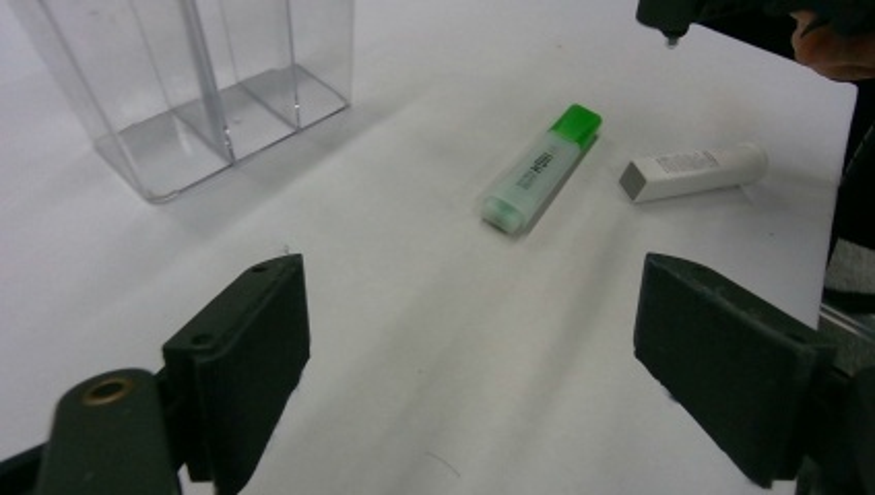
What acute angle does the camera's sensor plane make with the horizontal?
38°.
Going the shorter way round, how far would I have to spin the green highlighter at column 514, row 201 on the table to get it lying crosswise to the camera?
55°.
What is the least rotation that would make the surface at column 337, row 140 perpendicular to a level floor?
90°.
